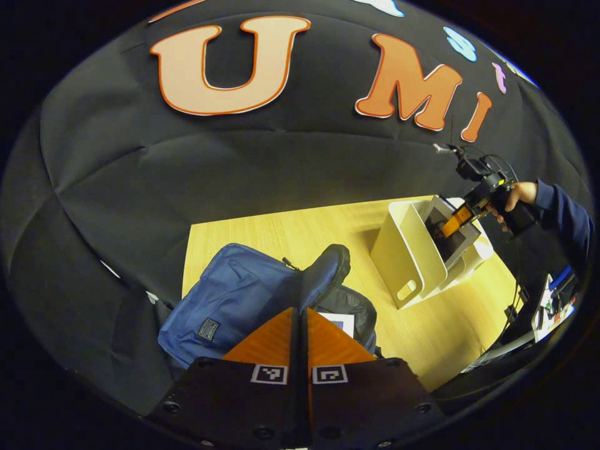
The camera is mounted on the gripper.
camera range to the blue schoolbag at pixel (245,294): 35.4 centimetres.
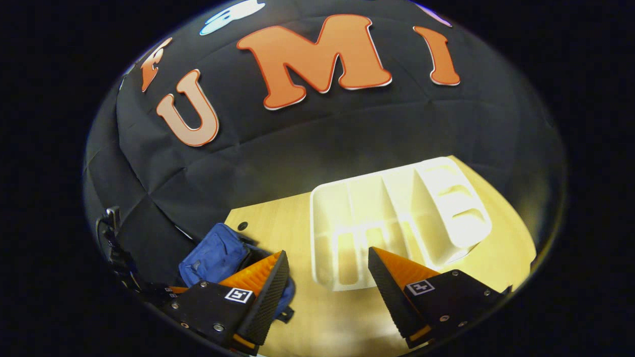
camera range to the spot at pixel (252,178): 57.3 centimetres.
